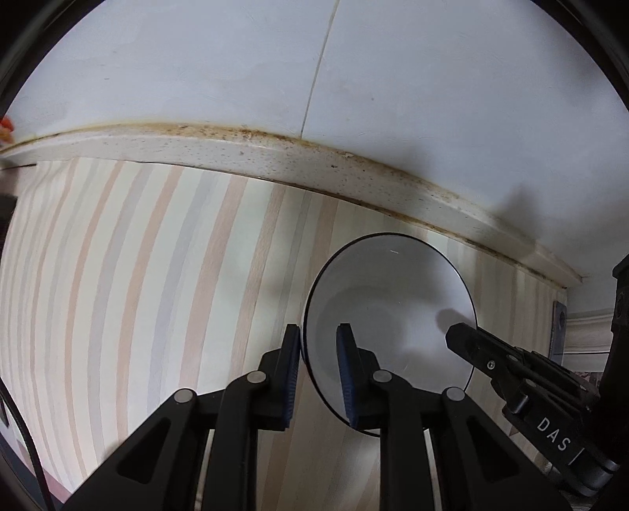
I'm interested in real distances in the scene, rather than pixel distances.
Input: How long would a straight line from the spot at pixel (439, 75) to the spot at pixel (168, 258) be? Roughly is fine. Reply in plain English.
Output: distance from the spot at pixel (439, 75) to the spot at pixel (168, 258) is roughly 250 mm
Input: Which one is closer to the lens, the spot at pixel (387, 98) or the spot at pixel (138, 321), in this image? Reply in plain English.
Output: Between the spot at pixel (387, 98) and the spot at pixel (138, 321), the one closer to the camera is the spot at pixel (387, 98).
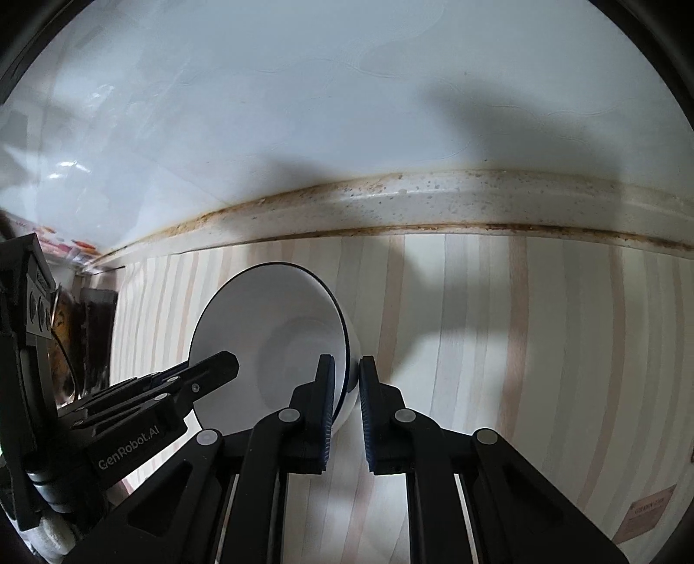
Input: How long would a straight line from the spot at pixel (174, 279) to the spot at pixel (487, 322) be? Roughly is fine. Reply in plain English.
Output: distance from the spot at pixel (174, 279) to the spot at pixel (487, 322) is roughly 353 mm
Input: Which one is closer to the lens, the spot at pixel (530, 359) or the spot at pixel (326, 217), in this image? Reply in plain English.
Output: Between the spot at pixel (530, 359) and the spot at pixel (326, 217), the one closer to the camera is the spot at pixel (530, 359).
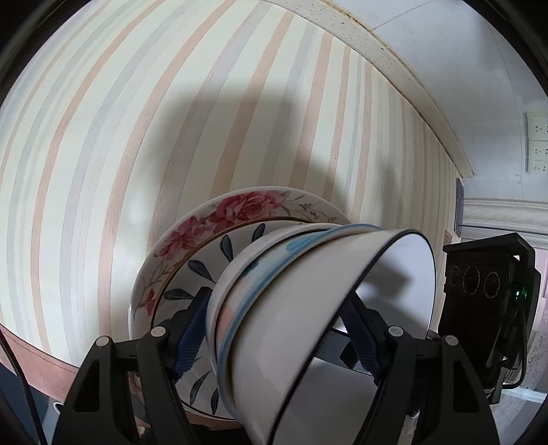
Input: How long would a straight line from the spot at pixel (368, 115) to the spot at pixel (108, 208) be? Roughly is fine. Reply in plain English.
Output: distance from the spot at pixel (368, 115) to the spot at pixel (108, 208) is roughly 290 mm
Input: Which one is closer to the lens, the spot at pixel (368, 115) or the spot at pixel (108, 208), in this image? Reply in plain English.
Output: Between the spot at pixel (368, 115) and the spot at pixel (108, 208), the one closer to the camera is the spot at pixel (108, 208).
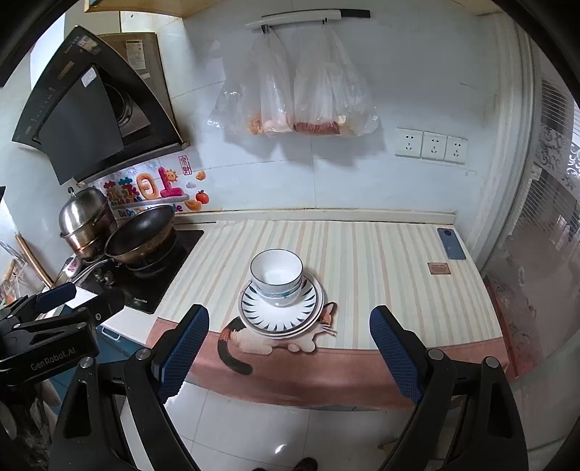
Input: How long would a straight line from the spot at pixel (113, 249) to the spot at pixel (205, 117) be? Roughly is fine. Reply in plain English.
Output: distance from the spot at pixel (113, 249) to the spot at pixel (205, 117) is roughly 575 mm
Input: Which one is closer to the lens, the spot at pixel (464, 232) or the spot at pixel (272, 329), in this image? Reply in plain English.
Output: Between the spot at pixel (464, 232) and the spot at pixel (272, 329), the one closer to the camera is the spot at pixel (272, 329).
